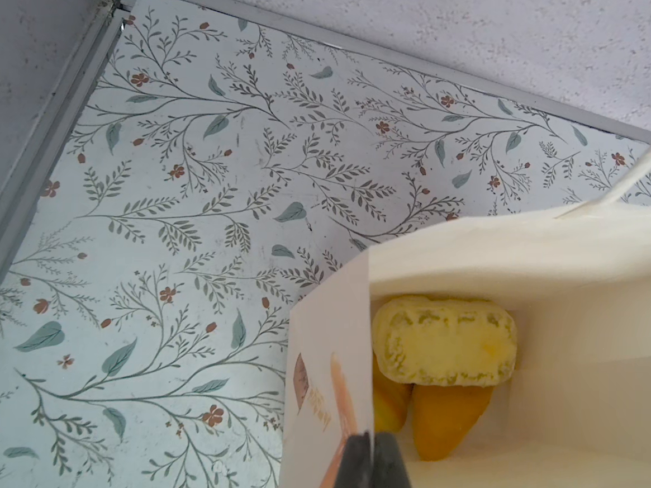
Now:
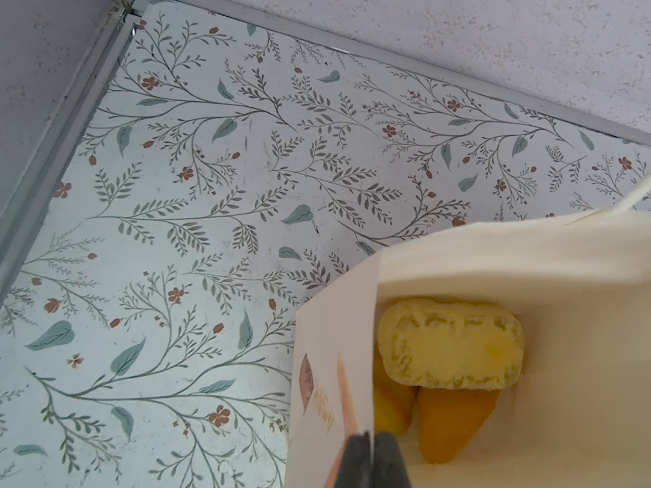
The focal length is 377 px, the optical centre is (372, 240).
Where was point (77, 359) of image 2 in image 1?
[68, 360]
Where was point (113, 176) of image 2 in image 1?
[103, 175]
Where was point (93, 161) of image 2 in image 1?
[81, 159]
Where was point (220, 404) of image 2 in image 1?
[213, 404]
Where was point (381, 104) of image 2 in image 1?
[374, 100]
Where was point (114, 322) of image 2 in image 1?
[105, 323]
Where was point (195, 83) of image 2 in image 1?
[185, 79]
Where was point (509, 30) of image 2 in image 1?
[503, 25]
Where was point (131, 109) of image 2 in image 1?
[120, 106]
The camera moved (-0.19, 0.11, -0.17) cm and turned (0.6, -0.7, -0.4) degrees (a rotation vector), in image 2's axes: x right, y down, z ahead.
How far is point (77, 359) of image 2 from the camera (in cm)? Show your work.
In image 1: (68, 360)
Lens distortion: small, but non-square pixels can throw off triangulation
Depth by eye ≈ 31.1 cm
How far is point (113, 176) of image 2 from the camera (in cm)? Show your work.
In image 1: (103, 175)
Lens distortion: small
With the camera's turn undone = (103, 175) rotated by (-0.6, 0.7, 0.4) degrees = (111, 178)
Shift in x = 111 - 113 = -2 px, too small to triangulate
Depth by eye ≈ 36.1 cm
